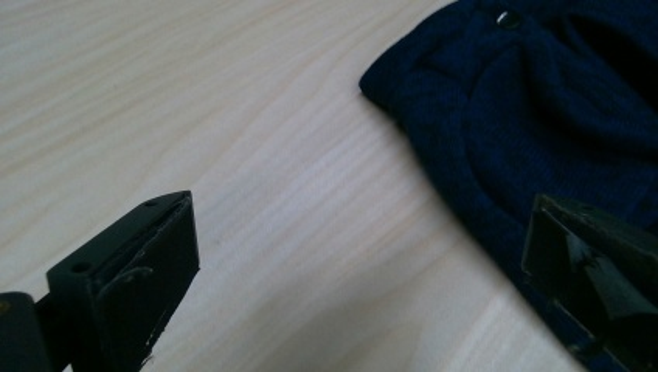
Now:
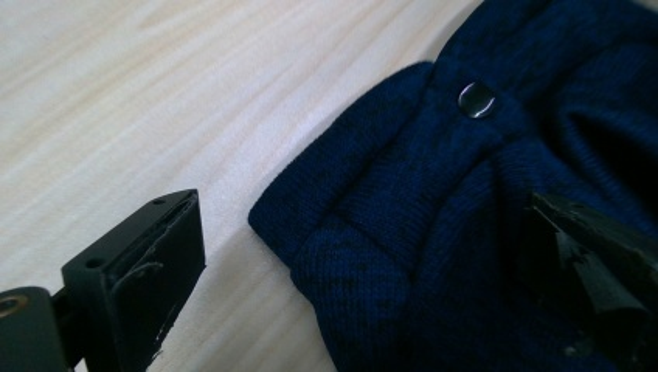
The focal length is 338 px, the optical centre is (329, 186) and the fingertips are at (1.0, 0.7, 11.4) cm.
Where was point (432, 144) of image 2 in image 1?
[479, 33]
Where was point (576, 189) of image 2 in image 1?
[574, 60]
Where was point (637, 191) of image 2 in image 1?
[620, 70]
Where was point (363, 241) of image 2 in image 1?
[438, 74]
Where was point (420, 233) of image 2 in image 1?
[474, 73]
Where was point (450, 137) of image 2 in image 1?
[491, 34]
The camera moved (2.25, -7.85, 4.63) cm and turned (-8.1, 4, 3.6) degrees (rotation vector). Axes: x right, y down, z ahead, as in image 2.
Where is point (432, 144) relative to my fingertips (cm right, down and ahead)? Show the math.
Match in image 1: (479, 33)
Lens distortion: small
With the camera's turn undone = (479, 33) rotated by (8.1, -4, -3.6) degrees = (450, -33)
Shift in y = -33 - 144 = -177 px
Pixels from centre = -33 - 186 = -219 px
Depth = (focal length * move down - pixels from centre * move ahead) / shift = (338 * (-7.85) - (-219) * 4.63) / (-177) = (-2653.3 - (-1013.97)) / (-177) = -1639.33 / (-177) = 9.3 cm
Right of the camera = (x - centre x) * depth / focal length = (432 - 329) * 9.3 / 338 = 2.8 cm
Down from the camera = (y - centre y) * depth / focal length = (144 - 186) * 9.3 / 338 = -1.2 cm
From the fingertips = (right, down, depth) - fingertips = (2.8, -1.2, 9.3) - (1.0, 0.7, 11.4) = (1.8, -1.9, -2.1) cm
Is that point where the fingertips would close? no
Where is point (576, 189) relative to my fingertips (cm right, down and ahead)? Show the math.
Match in image 1: (574, 60)
Lens distortion: small
With the camera's turn undone = (574, 60) rotated by (8.1, -4, -3.6) degrees = (545, -5)
Shift in y = -5 - 189 = -194 px
Pixels from centre = -5 - 186 = -191 px
Depth = (focal length * move down - pixels from centre * move ahead) / shift = (338 * (-7.85) - (-191) * 4.63) / (-194) = (-2653.3 - (-884.33)) / (-194) = -1768.97 / (-194) = 9.1 cm
Right of the camera = (x - centre x) * depth / focal length = (576 - 329) * 9.1 / 338 = 6.6 cm
Down from the camera = (y - centre y) * depth / focal length = (189 - 186) * 9.1 / 338 = 0.1 cm
From the fingertips = (right, down, depth) - fingertips = (6.6, 0.1, 9.1) - (1.0, 0.7, 11.4) = (5.6, -0.6, -2.3) cm
Is that point where the fingertips would close? no
